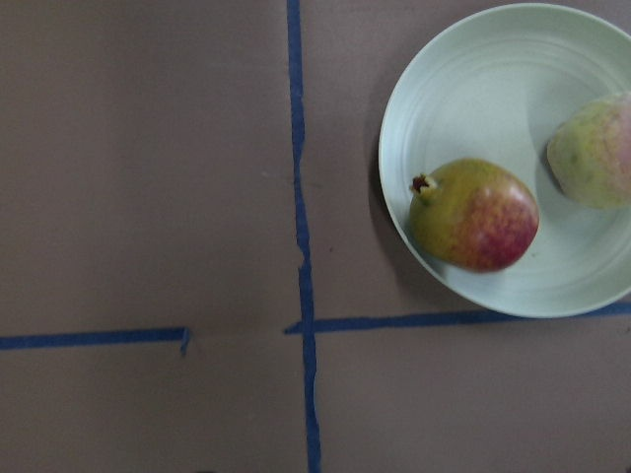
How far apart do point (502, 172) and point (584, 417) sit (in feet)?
0.685

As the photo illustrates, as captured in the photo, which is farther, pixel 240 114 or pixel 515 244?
pixel 240 114

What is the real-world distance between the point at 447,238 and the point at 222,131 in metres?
0.186

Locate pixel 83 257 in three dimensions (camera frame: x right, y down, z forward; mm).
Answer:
(-175, 17, 342)

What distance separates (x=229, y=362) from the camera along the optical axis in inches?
13.37

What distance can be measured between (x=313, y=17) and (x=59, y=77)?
20.0 centimetres

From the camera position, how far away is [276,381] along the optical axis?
13.36 inches

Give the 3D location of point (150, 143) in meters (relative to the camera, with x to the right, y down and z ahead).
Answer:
(-0.127, -0.070, 0.347)

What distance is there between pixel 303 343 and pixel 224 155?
6.08 inches

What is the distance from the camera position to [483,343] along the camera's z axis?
1.126ft

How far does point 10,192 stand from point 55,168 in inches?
1.51

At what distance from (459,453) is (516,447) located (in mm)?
42

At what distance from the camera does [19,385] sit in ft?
1.103

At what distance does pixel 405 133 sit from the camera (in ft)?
1.115

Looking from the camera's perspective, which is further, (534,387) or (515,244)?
(534,387)

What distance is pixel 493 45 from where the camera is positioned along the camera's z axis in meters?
0.343

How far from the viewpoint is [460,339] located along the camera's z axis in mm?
343

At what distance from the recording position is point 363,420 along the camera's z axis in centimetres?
33.9

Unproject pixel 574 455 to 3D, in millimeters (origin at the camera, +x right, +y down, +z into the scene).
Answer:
(193, 166, 340)

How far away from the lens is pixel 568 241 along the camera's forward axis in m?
0.340
